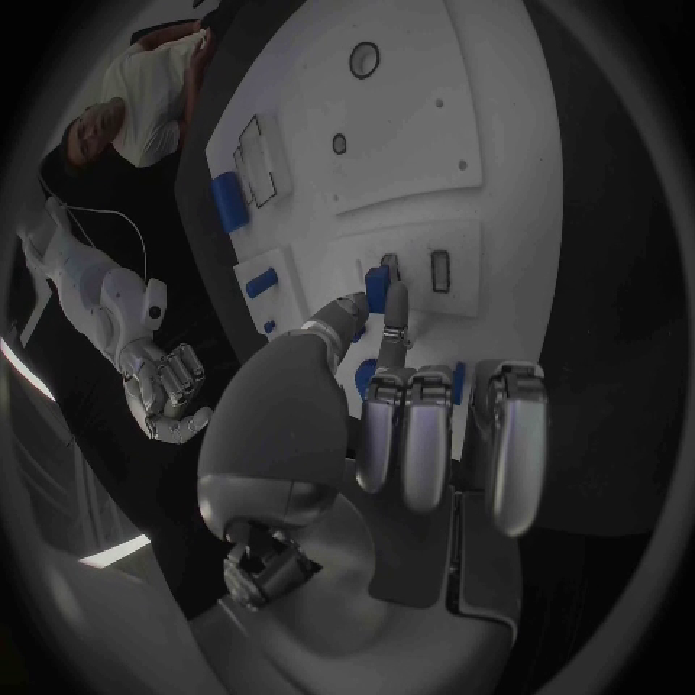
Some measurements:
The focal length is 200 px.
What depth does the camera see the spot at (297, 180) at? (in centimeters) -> Approximately 14.5 centimeters
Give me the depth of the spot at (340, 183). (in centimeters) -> Approximately 12.0 centimeters
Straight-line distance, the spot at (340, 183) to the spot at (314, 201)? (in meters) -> Approximately 0.037 meters
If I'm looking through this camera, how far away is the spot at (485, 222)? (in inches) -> Approximately 3.5 inches
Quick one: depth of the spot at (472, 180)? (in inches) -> Approximately 3.0 inches
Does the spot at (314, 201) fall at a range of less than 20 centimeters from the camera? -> Yes
